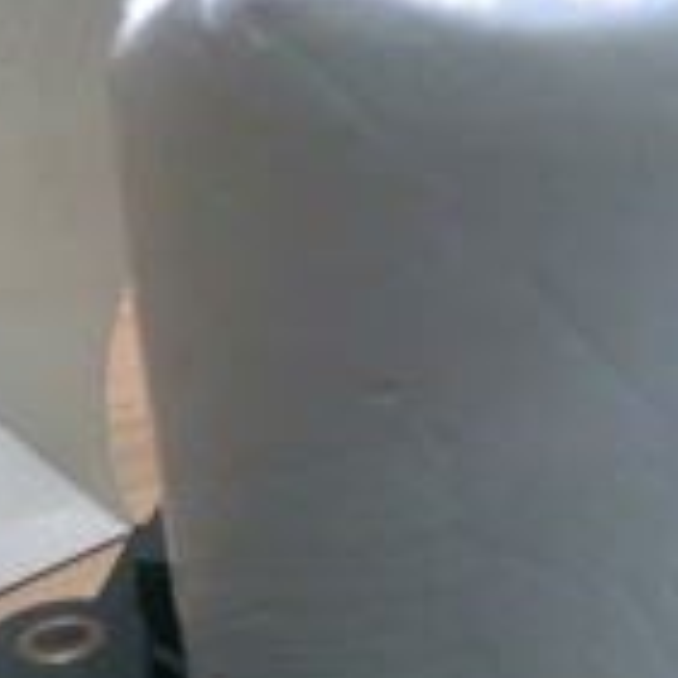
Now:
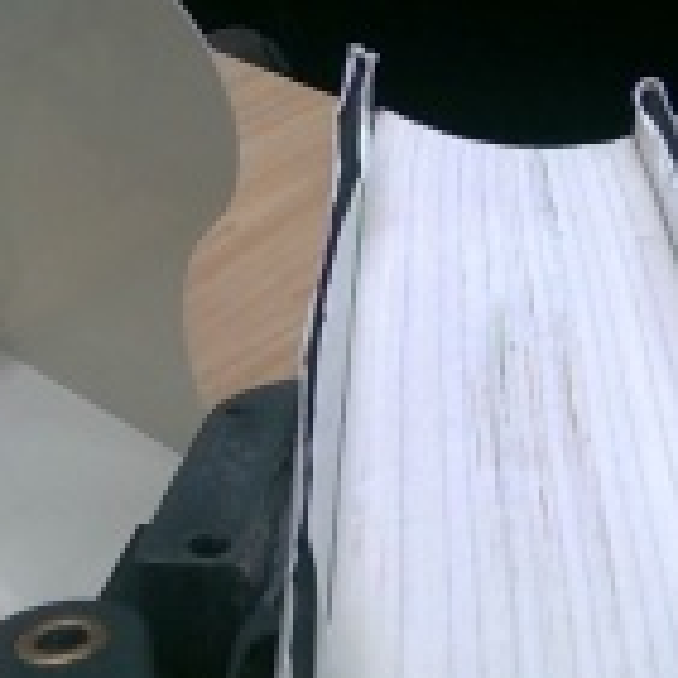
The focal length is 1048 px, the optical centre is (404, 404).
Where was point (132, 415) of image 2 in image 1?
[10, 422]
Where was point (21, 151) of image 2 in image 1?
out of view
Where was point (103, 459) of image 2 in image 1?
out of view
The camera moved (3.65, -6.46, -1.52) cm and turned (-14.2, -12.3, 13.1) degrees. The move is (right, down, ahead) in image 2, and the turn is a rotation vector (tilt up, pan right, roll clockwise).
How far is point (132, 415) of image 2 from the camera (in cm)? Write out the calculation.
Same point in image 1: (10, 422)
Lens distortion: small
With the camera's turn undone = (10, 422) rotated by (14.2, 12.3, -13.1) degrees = (230, 227)
Shift in y = 227 - 415 = -188 px
Pixels from centre = 227 - 404 = -177 px
Depth = (focal length · move down - pixels from centre · move ahead) / shift = (1048 · (-6.46) - (-177) · (-1.52)) / (-188) = (-6770.08 - 269.04) / (-188) = -7039.12 / (-188) = 37.4 cm
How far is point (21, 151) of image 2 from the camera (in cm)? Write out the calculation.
Same point in image 1: out of view, so can't triangulate
Depth by eye ≈ 32.2 cm
